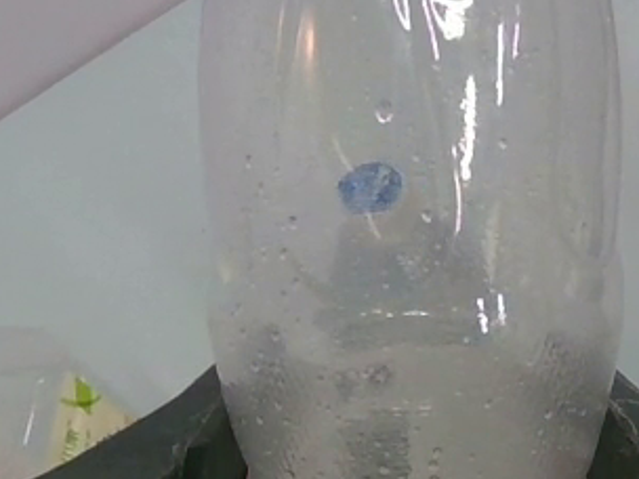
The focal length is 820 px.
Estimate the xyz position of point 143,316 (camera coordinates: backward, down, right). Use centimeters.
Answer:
(-55.7, 5.0, -11.3)

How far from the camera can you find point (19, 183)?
0.663 m

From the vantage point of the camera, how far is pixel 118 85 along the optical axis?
0.699m

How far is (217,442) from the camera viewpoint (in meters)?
0.105

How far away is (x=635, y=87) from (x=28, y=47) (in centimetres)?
47.6

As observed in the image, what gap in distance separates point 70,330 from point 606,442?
0.508 meters

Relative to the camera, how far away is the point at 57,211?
63.5cm

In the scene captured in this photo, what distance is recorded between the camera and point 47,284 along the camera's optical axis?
0.597 metres

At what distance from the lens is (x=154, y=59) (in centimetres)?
70.4

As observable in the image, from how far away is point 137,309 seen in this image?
0.562 m

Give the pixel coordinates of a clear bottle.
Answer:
(413, 164)

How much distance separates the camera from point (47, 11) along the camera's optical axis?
686 mm

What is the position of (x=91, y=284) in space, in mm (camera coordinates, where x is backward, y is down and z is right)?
(-586, 31, -154)
